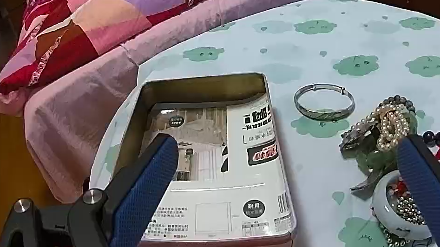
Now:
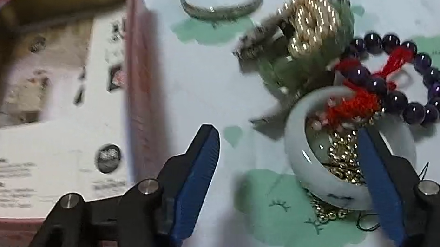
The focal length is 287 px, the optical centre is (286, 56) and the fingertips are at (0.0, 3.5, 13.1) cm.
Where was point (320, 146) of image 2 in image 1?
[392, 204]
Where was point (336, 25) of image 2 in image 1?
[406, 130]
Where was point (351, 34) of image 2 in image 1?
[415, 133]
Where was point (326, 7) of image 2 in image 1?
[400, 117]
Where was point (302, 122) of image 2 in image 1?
[384, 189]
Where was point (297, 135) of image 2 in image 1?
[380, 196]
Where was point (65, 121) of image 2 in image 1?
[213, 182]
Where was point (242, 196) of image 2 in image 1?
[343, 233]
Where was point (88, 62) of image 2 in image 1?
[228, 142]
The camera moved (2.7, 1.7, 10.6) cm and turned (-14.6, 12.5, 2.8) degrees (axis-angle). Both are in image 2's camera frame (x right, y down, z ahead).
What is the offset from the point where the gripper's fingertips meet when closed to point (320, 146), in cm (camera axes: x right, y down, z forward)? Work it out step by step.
Same point in image 1: (392, 204)
Lens distortion: too large to triangulate
Depth ~ 14.5 cm
Right of the camera ~ 1.8 cm
Down from the camera ~ 4.7 cm
From the fingertips = (right, down, depth) - fingertips = (1.8, 4.7, 14.5) - (0.0, 3.5, 13.1) = (1.8, 1.2, 1.4) cm
Would the fingertips close on that exact spot? maybe
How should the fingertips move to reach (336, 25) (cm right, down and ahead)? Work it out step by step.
Same point in image 1: (406, 130)
Lens distortion: too large to triangulate
Depth ~ 16.5 cm
Right of the camera = (x - centre x) * depth / focal length = (336 - 286) * 16.5 / 287 = 2.9 cm
Down from the camera = (y - centre y) * depth / focal length = (25 - 56) * 16.5 / 287 = -1.8 cm
From the fingertips = (right, down, depth) - fingertips = (2.9, -1.8, 16.5) - (0.0, 3.5, 13.1) = (2.9, -5.3, 3.4) cm
Would the fingertips close on that exact spot? no
